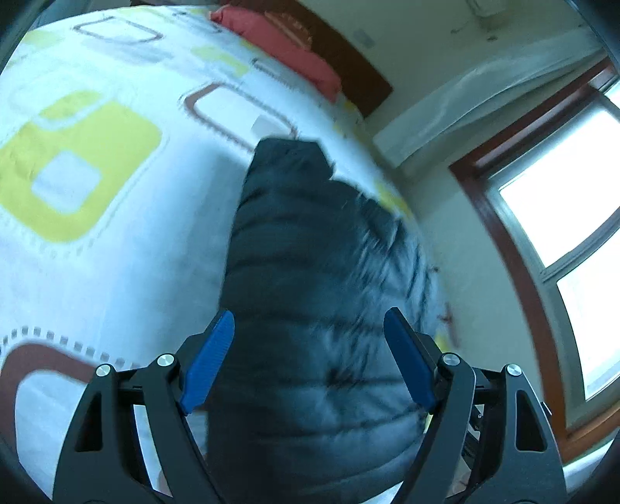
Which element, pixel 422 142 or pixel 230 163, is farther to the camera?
pixel 422 142

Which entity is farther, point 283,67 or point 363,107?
point 363,107

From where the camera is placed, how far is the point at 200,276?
8.01 inches

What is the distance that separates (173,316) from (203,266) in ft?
0.194

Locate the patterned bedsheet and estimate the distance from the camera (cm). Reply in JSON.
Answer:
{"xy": [116, 240], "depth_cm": 15.5}

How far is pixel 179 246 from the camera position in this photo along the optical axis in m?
0.200

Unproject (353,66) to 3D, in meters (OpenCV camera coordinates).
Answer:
(0.309, -1.333, 1.337)

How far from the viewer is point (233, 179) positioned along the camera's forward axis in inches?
11.59

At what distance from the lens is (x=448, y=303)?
77.3 centimetres

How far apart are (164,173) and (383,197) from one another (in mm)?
744

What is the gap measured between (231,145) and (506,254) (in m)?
0.908

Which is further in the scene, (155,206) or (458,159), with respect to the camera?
(458,159)

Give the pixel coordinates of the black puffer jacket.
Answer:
(318,295)

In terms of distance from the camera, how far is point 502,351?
1.831 ft

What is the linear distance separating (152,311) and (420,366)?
0.183 meters

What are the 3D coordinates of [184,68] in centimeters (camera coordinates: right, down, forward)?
(-28.7, -42.0, 37.2)

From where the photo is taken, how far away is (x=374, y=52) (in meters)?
1.292

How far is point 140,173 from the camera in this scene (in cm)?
19.7

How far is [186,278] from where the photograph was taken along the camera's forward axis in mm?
191
